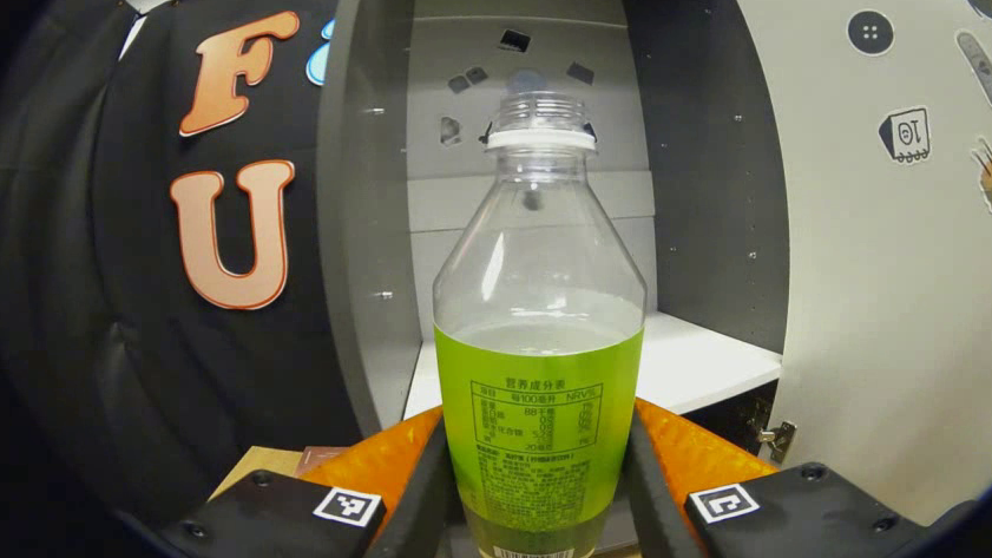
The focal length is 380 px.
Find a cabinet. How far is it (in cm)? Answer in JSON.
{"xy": [360, 194], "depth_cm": 25.2}
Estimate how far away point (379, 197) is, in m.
0.318
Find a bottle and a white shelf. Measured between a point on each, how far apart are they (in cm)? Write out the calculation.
Bottle: pixel (538, 359), depth ≈ 8.4 cm
White shelf: pixel (690, 362), depth ≈ 33.6 cm
Gap in the image plane ≈ 19.5 cm
Depth gap = 33.6 − 8.4 = 25.2 cm
Distance = √(gap in the image plane² + depth gap²) = √(19.5² + 25.2²) = 31.9 cm
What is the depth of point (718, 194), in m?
0.407
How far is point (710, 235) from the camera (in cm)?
42.9
